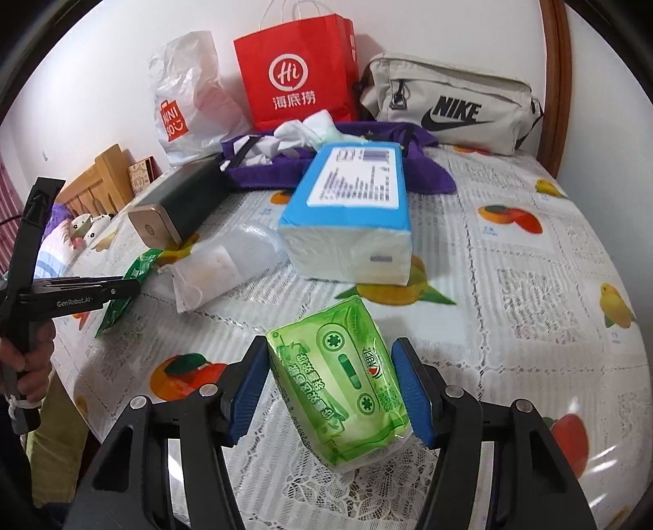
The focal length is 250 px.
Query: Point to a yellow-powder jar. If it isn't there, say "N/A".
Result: N/A
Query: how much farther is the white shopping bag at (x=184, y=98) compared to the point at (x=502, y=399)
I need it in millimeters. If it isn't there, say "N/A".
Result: Roughly 249 millimetres.
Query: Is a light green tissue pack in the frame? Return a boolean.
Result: True
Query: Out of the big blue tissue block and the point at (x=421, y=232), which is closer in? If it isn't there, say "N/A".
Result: I'd say the big blue tissue block.
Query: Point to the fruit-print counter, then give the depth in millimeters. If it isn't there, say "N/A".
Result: (x=531, y=285), 165 millimetres
